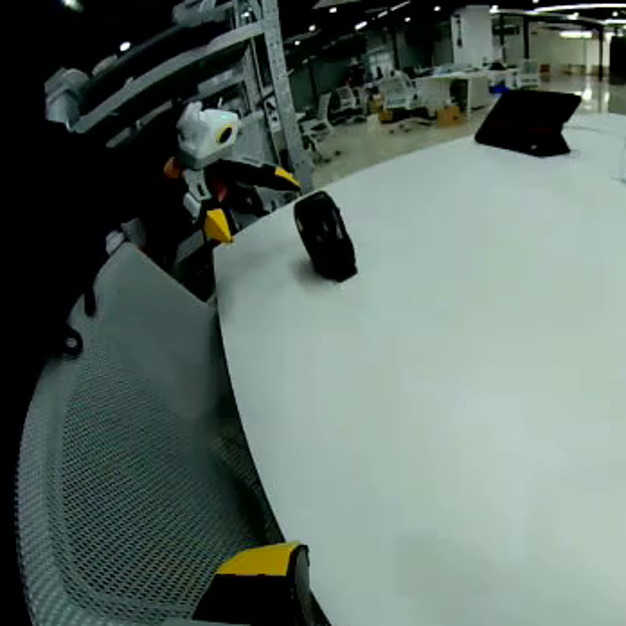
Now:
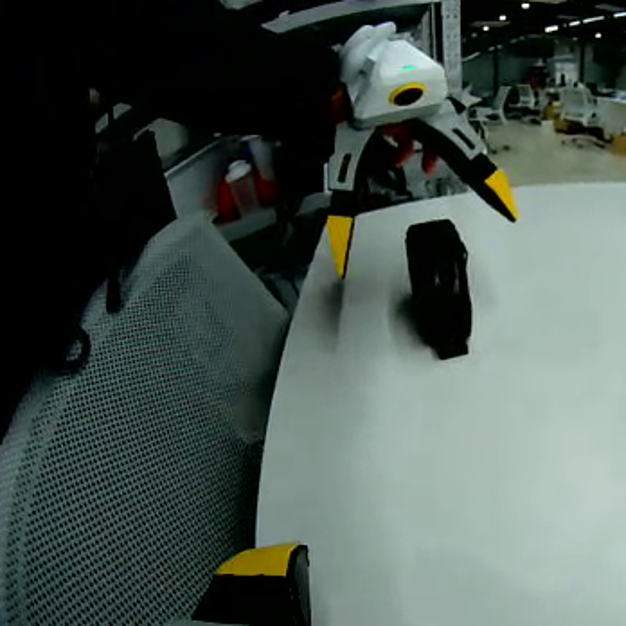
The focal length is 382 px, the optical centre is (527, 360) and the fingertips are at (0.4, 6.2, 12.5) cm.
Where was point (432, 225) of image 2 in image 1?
[311, 198]
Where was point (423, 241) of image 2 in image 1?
[306, 210]
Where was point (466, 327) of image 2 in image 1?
[352, 256]
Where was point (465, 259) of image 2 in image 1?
[339, 211]
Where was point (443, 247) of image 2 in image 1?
[323, 207]
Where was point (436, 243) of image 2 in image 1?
[317, 206]
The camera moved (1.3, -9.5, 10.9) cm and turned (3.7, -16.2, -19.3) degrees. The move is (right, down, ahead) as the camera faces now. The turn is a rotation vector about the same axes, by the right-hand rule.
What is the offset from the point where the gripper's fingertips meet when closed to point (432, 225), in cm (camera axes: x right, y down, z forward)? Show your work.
Same point in image 1: (311, 198)
Lens distortion: too large to triangulate
Estimated depth ≈ 30.4 cm
Right of the camera ≈ -8.1 cm
Down from the camera ≈ -11.5 cm
Offset = (right, down, depth) - fingertips = (-8.1, -11.5, 30.4) - (0.4, 6.2, 12.5) = (-8.5, -17.7, 17.9) cm
If I closed now, would that point be between the fingertips? no
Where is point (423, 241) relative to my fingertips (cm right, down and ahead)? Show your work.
Same point in image 1: (306, 210)
Lens distortion: too large to triangulate
Estimated depth ≈ 29.3 cm
Right of the camera ≈ -8.5 cm
Down from the camera ≈ -9.7 cm
Offset = (right, down, depth) - fingertips = (-8.5, -9.7, 29.3) - (0.4, 6.2, 12.5) = (-8.9, -15.9, 16.8) cm
If I closed now, would that point be between the fingertips? no
